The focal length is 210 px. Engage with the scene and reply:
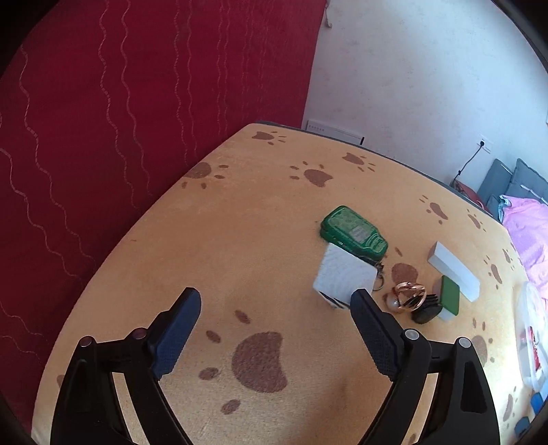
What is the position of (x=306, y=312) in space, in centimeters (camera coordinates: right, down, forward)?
(2.4, 6.0, 14.9)

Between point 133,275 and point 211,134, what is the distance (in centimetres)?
24.5

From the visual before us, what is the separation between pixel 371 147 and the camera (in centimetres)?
130.5

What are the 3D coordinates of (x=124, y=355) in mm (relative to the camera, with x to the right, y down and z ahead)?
(-59, 48, 56)

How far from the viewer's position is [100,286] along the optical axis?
0.13 meters

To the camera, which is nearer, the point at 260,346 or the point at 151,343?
the point at 151,343

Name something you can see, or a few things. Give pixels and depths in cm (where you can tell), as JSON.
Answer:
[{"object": "green-topped tile", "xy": [448, 297], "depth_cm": 14.5}, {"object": "gold ring", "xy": [409, 294]}, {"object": "long white bar", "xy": [451, 270], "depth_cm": 17.6}, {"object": "white block", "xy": [342, 274], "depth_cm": 12.5}, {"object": "paw-print cloth", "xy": [240, 240], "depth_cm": 18.8}, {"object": "green case", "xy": [352, 230], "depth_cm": 18.8}]

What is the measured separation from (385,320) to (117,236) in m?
0.23

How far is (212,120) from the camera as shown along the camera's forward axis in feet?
0.94

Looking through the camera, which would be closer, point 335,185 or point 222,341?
point 222,341

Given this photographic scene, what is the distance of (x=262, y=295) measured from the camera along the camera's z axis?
0.15 meters

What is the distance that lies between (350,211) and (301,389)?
6.68 inches

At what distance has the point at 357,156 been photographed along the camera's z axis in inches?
13.93

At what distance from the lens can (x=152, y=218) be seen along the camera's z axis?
19.0cm

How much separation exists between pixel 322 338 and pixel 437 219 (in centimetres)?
27.2

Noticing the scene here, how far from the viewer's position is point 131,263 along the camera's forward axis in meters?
0.15

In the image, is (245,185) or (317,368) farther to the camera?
(245,185)

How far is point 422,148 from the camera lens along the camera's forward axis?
45.10 inches
